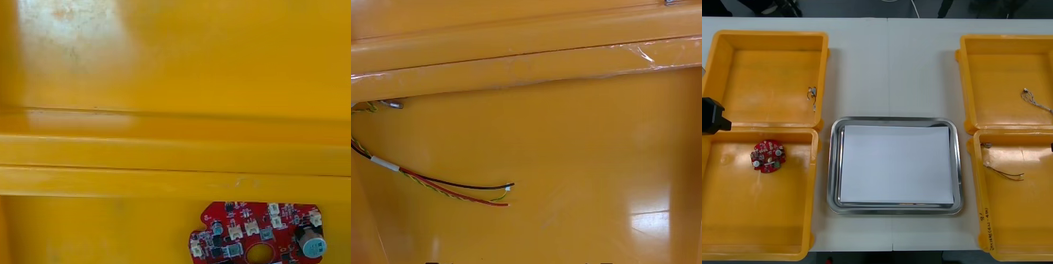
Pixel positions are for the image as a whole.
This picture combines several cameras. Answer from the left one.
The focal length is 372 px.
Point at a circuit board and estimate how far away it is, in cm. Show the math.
Location: (258, 249)
Edge pixels: (190, 249), (326, 249)
Span in the image = 326 - 190 = 136 px
True span: about 9.0 cm
Distance from the camera = focal length * true span / span in the image = 372 * 9.0 / 136 = 24.6 cm
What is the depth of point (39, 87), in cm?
22.7
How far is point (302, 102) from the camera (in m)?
0.237
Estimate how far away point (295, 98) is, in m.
0.236
